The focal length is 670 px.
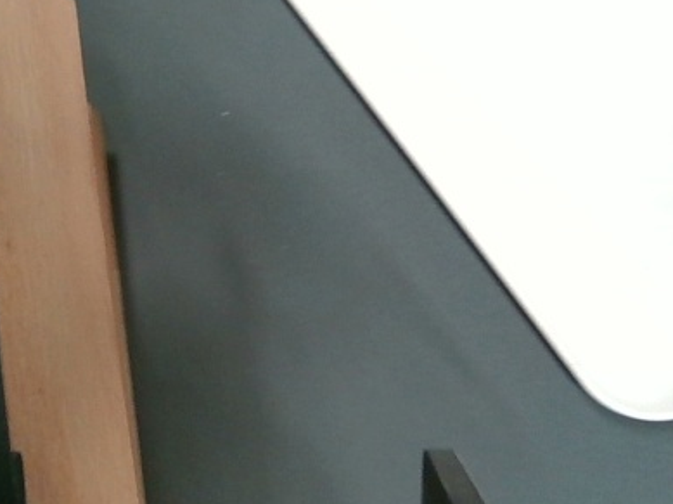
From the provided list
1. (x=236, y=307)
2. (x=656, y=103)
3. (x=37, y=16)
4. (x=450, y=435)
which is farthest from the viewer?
(x=236, y=307)

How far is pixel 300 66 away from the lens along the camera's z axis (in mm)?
379

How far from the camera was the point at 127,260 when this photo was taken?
406 mm

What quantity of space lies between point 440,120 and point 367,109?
4.1cm

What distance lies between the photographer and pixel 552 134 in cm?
34.7

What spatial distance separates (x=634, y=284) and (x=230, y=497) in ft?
0.808

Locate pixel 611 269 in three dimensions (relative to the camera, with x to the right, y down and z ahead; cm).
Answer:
(13.3, 0.8, 34.1)

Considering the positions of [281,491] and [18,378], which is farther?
[281,491]

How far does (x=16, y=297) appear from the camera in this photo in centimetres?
19.2

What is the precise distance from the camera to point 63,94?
0.780ft

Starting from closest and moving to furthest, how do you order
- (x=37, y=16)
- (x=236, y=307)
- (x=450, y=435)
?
(x=37, y=16)
(x=450, y=435)
(x=236, y=307)

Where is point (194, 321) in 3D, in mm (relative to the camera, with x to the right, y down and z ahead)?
(-86, 41, 395)

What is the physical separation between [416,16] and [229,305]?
19.2cm

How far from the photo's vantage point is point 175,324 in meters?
0.398

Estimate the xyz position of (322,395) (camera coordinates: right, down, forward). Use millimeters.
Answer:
(-9, 80, 376)

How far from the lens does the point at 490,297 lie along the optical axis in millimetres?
356

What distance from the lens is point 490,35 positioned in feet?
1.159

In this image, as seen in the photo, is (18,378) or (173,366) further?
(173,366)

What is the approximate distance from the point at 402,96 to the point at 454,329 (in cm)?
12.7

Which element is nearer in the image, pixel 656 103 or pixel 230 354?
pixel 656 103

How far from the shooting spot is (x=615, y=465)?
1.123 feet

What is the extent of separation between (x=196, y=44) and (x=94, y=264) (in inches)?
7.93

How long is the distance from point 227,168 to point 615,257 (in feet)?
0.693
